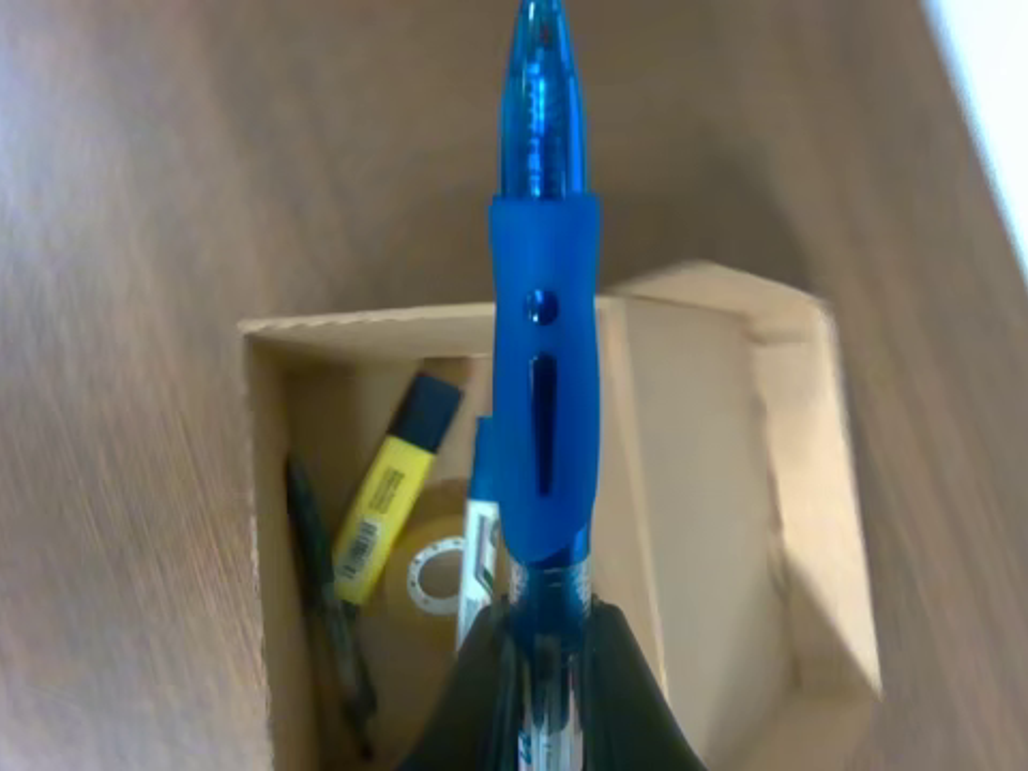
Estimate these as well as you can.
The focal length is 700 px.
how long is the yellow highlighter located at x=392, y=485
I'd guess 4.2 in.
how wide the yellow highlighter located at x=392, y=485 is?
The yellow highlighter located at x=392, y=485: about 1.0 in.
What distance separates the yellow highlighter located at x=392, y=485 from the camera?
It's about 12.5 in away.
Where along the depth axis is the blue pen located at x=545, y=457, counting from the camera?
Its depth is about 3.0 in.
